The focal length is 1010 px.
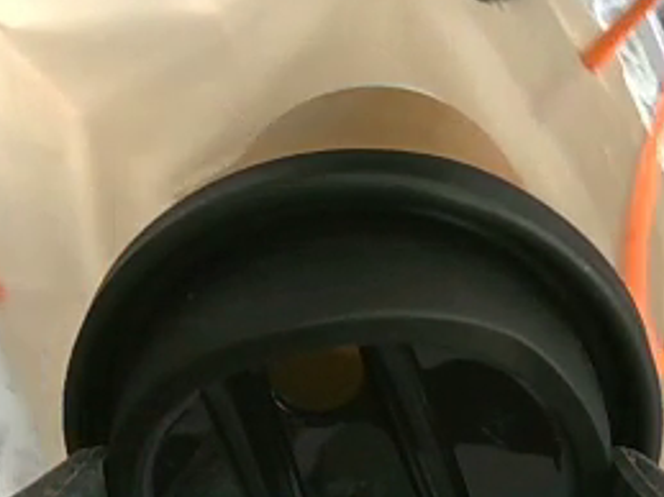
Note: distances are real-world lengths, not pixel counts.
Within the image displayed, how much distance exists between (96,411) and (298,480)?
31 millimetres

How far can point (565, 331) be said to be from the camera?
13.1 centimetres

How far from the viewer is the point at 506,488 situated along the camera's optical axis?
0.438ft

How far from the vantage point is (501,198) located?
13.2 cm

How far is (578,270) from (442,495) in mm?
35

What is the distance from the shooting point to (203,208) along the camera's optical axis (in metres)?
0.133

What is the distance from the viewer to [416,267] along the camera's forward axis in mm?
126

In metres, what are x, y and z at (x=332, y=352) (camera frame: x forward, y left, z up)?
(0.132, 0.000, -0.014)

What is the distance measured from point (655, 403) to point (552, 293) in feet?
0.075

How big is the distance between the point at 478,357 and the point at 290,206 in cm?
3.1

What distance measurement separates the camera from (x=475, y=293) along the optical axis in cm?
12.5

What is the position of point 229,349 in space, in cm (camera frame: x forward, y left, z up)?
(12.2, 1.2, -1.2)

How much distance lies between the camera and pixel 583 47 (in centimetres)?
25.8

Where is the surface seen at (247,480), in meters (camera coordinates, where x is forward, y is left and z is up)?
(0.135, 0.011, -0.032)

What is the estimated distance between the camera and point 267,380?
13.2cm

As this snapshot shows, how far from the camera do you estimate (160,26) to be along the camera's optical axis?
0.271m

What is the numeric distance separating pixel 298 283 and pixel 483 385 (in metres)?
0.027
